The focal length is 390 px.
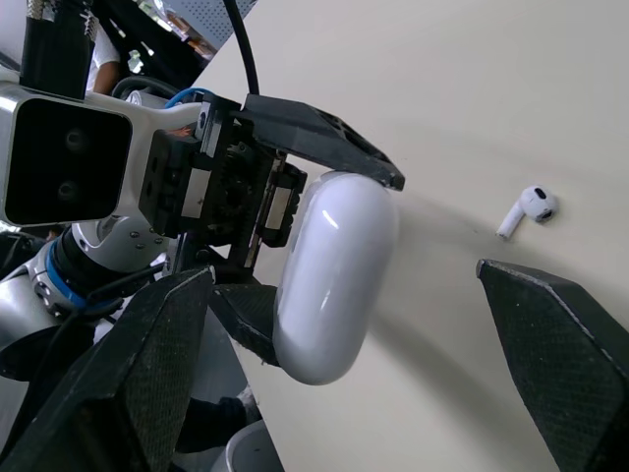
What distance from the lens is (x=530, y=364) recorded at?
78 mm

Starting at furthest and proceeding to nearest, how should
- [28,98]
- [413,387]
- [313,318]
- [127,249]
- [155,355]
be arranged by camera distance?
[127,249] → [413,387] → [28,98] → [313,318] → [155,355]

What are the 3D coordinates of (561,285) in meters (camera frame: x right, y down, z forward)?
(0.049, 0.009, 0.075)

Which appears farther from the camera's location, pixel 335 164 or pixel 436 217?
pixel 436 217

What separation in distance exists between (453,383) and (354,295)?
0.12 metres

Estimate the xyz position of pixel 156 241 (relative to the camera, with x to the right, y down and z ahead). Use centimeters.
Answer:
(-11.2, 0.2, 27.1)

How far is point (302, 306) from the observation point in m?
0.09

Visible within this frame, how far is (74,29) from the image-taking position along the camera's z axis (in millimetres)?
137

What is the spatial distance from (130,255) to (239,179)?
0.483ft

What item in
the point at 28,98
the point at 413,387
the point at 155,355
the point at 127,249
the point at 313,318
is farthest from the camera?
the point at 127,249

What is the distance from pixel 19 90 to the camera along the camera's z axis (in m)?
0.13

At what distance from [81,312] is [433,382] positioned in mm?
251

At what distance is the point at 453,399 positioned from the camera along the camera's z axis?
17.4 cm

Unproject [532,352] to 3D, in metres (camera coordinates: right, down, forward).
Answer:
(0.045, 0.023, 0.078)

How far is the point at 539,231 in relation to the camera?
185mm

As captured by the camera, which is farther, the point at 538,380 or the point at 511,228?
the point at 511,228

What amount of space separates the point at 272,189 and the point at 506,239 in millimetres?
121

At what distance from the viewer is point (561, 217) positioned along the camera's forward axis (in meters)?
0.18

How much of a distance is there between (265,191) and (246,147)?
0.79 inches

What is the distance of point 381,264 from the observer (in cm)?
9.0

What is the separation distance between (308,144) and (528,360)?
0.08m

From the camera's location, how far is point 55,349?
11.13 inches

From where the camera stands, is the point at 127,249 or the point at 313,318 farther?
the point at 127,249
